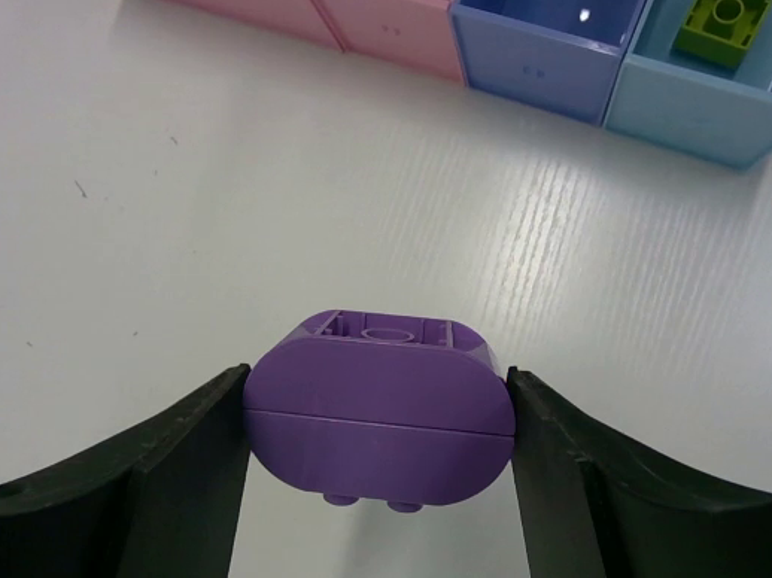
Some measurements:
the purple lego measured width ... 6 cm
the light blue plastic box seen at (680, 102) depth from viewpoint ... 24 cm
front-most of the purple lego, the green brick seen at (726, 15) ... the purple lego
